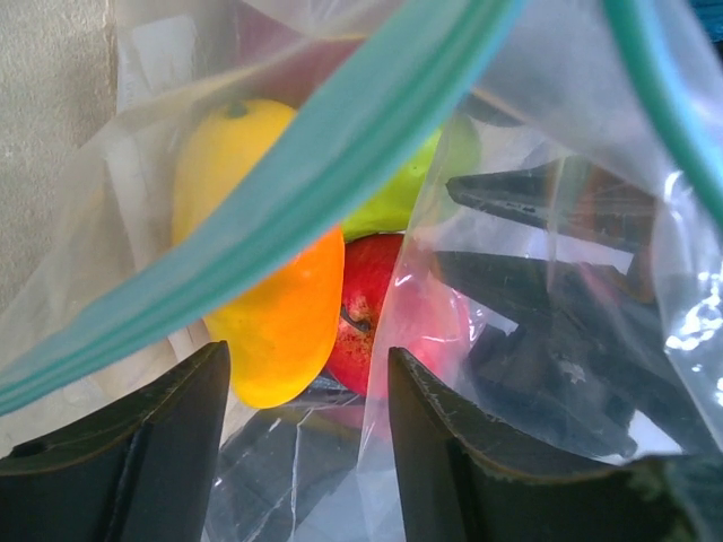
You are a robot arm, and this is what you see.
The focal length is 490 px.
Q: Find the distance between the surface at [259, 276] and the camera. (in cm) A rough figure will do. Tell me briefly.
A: Maybe 16 cm.
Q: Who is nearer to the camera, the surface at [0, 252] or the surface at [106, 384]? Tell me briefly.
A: the surface at [0, 252]
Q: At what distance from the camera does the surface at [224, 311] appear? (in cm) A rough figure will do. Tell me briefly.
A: 16 cm, roughly.
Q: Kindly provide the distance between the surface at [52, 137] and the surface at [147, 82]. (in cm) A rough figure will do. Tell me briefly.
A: Estimated: 3 cm.
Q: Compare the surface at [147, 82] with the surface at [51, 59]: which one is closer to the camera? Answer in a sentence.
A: The surface at [51, 59] is closest.
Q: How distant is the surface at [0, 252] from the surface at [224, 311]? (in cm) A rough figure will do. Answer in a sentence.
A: It comes to 7 cm.
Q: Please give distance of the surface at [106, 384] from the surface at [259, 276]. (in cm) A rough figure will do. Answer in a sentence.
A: The distance is about 7 cm.
